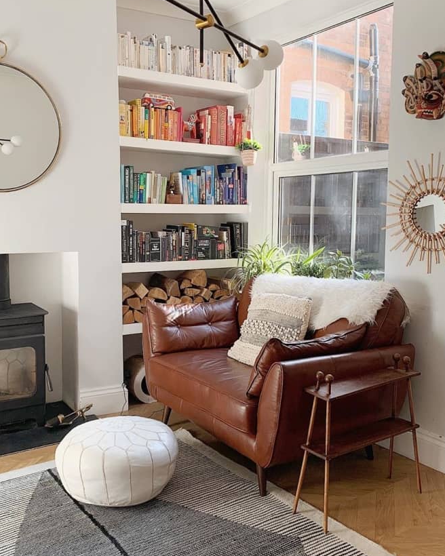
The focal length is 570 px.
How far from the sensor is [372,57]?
133 inches

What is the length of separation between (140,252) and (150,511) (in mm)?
1830

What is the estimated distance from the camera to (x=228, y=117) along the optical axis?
13.5 ft

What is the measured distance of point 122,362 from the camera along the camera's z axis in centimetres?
374

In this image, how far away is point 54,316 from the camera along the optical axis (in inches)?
150

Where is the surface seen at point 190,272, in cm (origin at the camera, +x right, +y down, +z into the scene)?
(-23, -4, 416)

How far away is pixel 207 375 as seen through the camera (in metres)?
2.88

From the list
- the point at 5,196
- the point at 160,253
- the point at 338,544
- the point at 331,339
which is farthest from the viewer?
the point at 160,253

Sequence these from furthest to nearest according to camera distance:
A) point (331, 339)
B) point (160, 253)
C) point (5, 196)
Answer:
point (160, 253)
point (5, 196)
point (331, 339)

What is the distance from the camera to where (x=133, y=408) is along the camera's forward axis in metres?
3.78

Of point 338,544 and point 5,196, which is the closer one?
point 338,544

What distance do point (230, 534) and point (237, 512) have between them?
17 centimetres

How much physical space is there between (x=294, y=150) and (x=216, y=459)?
7.09 feet

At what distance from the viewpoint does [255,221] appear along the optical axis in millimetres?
4236

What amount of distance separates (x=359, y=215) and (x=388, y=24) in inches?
43.5

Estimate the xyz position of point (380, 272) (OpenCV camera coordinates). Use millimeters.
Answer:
(930, -35, 3403)

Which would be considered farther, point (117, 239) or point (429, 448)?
point (117, 239)

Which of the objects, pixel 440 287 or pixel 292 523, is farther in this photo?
pixel 440 287

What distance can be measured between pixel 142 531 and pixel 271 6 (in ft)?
11.1

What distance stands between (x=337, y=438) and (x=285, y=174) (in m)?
2.06

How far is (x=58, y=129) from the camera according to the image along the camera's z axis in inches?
130

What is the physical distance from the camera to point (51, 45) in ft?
10.7

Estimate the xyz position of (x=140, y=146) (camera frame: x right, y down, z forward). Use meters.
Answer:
(-0.55, -0.87, 3.75)
